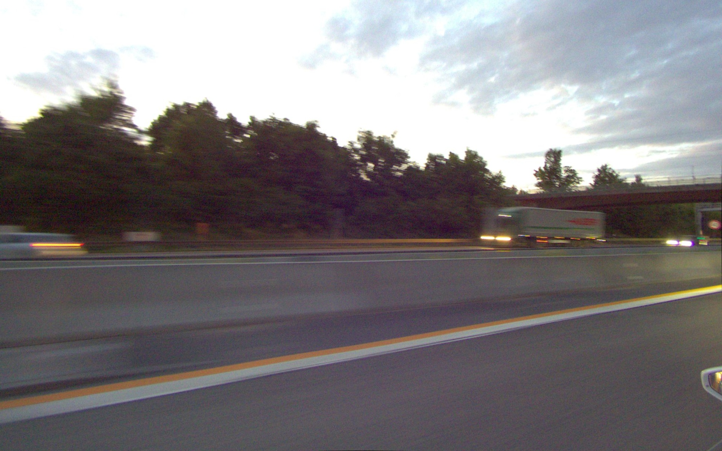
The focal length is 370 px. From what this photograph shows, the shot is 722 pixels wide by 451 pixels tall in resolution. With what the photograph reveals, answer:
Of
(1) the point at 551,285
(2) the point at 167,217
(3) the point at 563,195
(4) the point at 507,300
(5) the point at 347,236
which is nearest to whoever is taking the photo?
(4) the point at 507,300

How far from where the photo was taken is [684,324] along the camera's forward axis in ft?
20.0

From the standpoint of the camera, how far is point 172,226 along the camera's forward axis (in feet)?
102

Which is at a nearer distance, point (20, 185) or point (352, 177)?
point (20, 185)

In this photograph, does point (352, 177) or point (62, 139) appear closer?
point (62, 139)

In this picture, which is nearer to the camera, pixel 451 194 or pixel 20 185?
pixel 20 185

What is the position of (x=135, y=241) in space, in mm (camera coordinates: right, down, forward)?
(-17858, 1024, 28906)

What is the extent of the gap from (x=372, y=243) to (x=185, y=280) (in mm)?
33076

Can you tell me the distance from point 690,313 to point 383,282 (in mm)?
5819

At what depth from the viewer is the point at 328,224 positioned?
38280 millimetres

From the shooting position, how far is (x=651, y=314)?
6.82 meters

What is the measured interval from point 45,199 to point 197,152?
1190 centimetres

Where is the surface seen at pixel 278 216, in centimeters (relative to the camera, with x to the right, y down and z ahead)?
(-789, -108, 3442)

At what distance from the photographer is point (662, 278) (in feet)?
36.5

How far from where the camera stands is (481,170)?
54319 mm

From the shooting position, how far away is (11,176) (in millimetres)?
25895

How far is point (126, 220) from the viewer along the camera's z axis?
97.8ft

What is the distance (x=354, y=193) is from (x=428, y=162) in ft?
51.0

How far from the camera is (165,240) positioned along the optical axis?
2987cm

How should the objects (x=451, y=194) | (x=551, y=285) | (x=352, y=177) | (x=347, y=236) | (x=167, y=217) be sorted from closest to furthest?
(x=551, y=285) < (x=167, y=217) < (x=347, y=236) < (x=352, y=177) < (x=451, y=194)

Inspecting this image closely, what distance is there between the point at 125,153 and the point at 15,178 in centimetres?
671

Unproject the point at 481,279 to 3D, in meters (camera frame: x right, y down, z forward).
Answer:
(2.43, 1.02, 7.66)

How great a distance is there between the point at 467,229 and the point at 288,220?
23.6m
